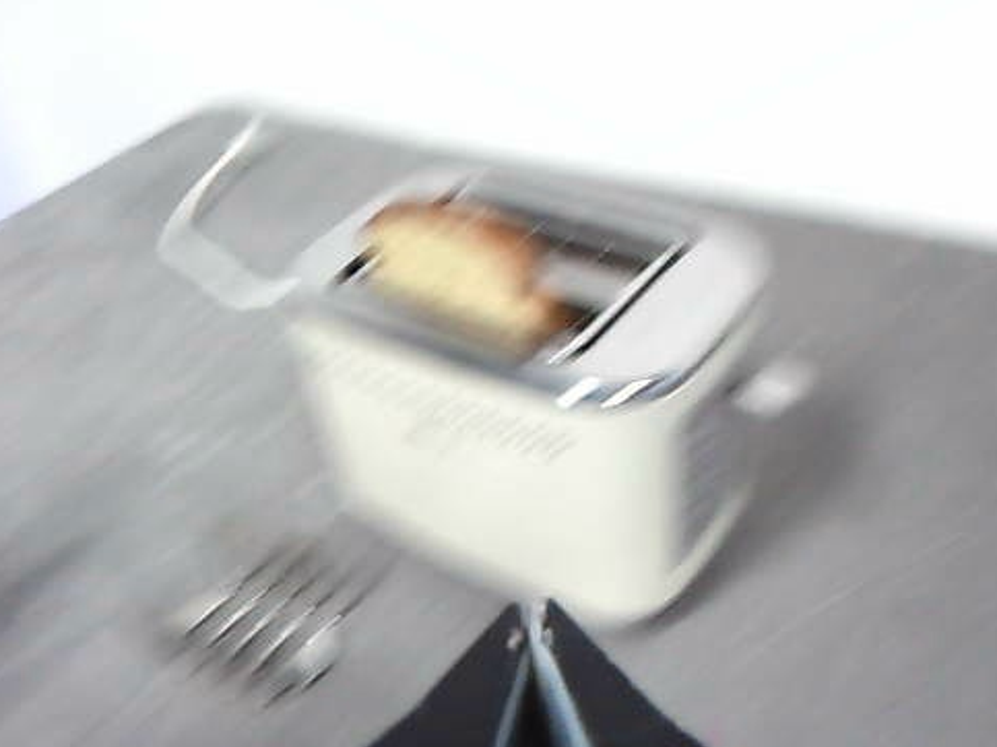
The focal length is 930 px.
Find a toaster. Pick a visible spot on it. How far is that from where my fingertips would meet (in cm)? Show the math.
Where the fingertips would meet: pixel (540, 670), depth ≈ 12.3 cm
Toaster: pixel (579, 471), depth ≈ 44.5 cm
Ahead = object depth − fingertip depth = 44.5 − 12.3 = 32.2 cm
Right of the fingertips ≈ 2.1 cm
Down from the fingertips ≈ -1.8 cm
Distance = √(ahead² + right² + down²) = √(32.2² + 2.1² + (-1.8)²) = 32.3 cm
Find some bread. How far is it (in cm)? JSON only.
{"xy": [459, 263], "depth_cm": 47.1}
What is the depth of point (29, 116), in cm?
126.5
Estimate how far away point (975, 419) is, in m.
0.626
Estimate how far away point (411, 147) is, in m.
1.014
